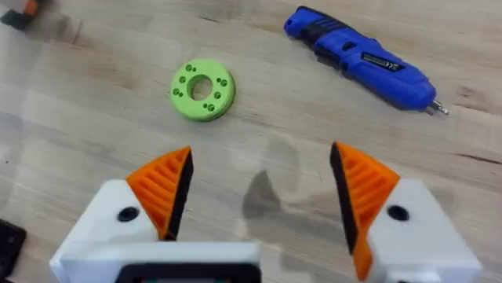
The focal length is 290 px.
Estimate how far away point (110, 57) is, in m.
0.456
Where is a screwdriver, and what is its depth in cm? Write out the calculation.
Location: (361, 56)
Opposite edges: (293, 14), (448, 114)
Size in pixels = √((448 - 293)² + (114 - 14)²) = 184 px
True size ≈ 23.6 cm
Distance = focal length × true size / size in pixels = 290 × 23.6 / 184 = 37.2 cm
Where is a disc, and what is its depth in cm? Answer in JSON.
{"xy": [202, 88], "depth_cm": 41.7}
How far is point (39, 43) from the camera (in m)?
0.482
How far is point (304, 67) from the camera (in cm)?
40.4
